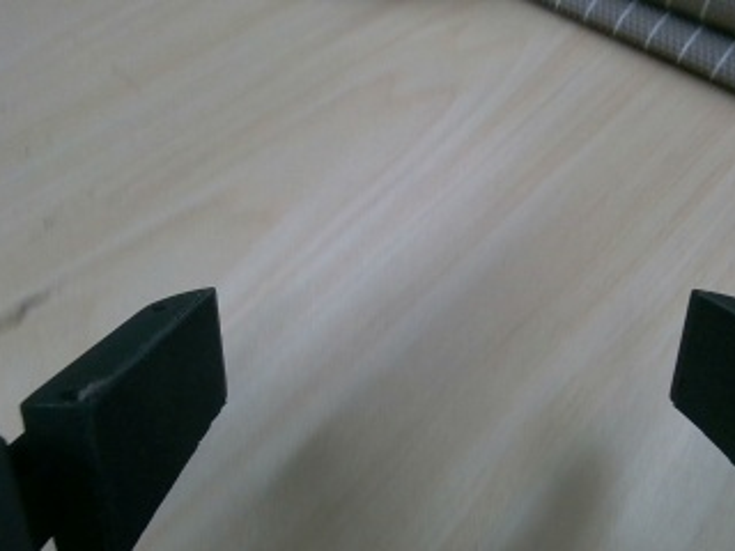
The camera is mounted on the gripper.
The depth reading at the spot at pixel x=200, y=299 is 8 cm.
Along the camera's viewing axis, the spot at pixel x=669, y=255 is 14 cm out.
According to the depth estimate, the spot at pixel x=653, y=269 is 14 cm from the camera.
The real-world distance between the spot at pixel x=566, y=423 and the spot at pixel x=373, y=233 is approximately 7 cm.
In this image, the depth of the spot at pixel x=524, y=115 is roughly 17 cm.
